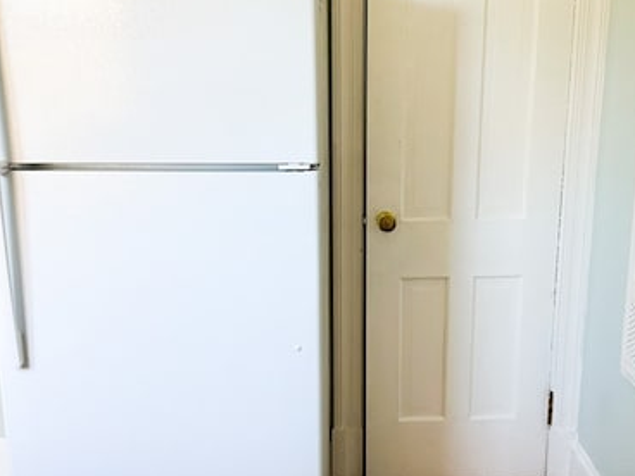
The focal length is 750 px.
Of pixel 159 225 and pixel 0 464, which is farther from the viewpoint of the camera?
pixel 0 464

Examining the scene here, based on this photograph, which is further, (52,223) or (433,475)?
(433,475)

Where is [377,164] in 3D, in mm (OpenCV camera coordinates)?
(185, -226, 2325)

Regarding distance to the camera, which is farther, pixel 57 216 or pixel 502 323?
pixel 502 323

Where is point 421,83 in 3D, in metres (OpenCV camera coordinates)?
(0.32, -0.47, 2.28)

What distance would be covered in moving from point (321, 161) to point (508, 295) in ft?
3.12

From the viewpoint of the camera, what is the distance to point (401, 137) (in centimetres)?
231

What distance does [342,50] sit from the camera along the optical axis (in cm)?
229

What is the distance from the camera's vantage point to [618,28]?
82.5 inches

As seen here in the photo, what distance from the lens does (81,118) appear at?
5.45ft

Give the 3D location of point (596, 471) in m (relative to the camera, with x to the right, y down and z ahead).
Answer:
(0.86, 0.72, 2.27)

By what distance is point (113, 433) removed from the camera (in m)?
1.80

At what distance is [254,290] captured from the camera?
172 cm

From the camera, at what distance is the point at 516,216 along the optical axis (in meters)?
2.37

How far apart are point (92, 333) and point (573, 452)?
64.6 inches

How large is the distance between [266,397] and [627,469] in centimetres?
106

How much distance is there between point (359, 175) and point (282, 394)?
0.85 metres

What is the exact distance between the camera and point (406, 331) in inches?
96.2

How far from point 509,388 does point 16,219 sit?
163 cm

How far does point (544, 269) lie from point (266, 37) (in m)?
1.27

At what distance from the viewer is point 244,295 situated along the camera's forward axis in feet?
5.64
